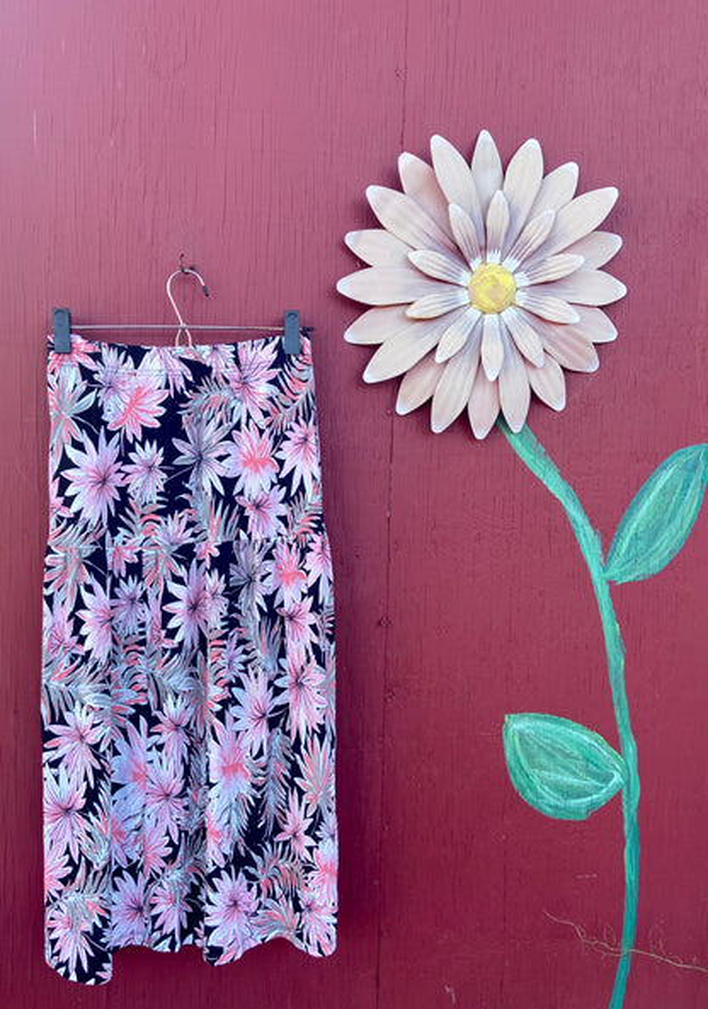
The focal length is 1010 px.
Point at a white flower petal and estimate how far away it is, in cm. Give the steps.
Location: (523, 186)
Edge pixels: (509, 247), (531, 140)
Size in pixels = sqrt((531 - 509)^2 + (247 - 140)^2) = 109 px
Actual size: about 15.0 cm
Depth = focal length * actual size / size in pixels = 1010 * 15.0 / 109 = 139.0 cm
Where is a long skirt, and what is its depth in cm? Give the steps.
Location: (184, 657)
Edge pixels: (184, 346), (205, 958)
Size in pixels = sqrt((205 - 184)^2 + (958 - 346)^2) = 612 px
Actual size: about 80.2 cm
Depth = focal length * actual size / size in pixels = 1010 * 80.2 / 612 = 132.4 cm
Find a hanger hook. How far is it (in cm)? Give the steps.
Location: (174, 302)
Edge pixels: (176, 346), (182, 252)
Size in pixels = sqrt((182 - 176)^2 + (346 - 252)^2) = 94 px
Actual size: about 12.8 cm
Depth = focal length * actual size / size in pixels = 1010 * 12.8 / 94 = 137.5 cm
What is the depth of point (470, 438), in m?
1.45
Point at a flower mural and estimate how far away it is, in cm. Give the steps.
Location: (484, 283)
Edge pixels: (436, 429), (528, 140)
Size in pixels = sqrt((528 - 436)^2 + (429 - 140)^2) = 303 px
Actual size: about 41.9 cm
Depth = focal length * actual size / size in pixels = 1010 * 41.9 / 303 = 139.7 cm
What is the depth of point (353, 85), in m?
1.39
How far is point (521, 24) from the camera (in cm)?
140.8
